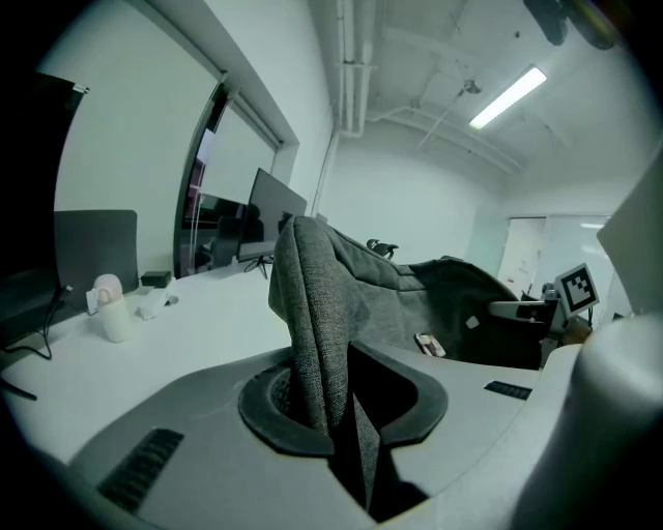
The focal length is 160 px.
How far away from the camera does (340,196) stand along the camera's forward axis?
2566mm

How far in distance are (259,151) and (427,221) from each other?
8.941ft

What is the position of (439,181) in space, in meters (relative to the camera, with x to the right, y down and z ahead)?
(1.929, -1.529, 2.344)

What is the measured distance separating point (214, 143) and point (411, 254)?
296.1 centimetres

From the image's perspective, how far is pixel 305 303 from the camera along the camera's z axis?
0.086 meters

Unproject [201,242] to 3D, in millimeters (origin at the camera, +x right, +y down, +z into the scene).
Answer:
(-776, -133, 759)

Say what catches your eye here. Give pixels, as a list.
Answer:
- small white container (112, 311)

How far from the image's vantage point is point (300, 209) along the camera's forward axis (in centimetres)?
101.6

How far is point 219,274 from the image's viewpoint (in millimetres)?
602

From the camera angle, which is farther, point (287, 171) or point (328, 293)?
point (287, 171)

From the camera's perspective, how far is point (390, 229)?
2622 mm

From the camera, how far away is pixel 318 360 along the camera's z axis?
0.075 meters

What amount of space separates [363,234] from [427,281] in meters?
2.507

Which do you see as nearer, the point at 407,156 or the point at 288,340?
the point at 288,340

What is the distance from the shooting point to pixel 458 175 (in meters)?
2.271

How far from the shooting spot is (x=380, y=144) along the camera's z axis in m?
2.306

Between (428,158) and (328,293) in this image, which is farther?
(428,158)

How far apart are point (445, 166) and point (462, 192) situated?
1.912ft
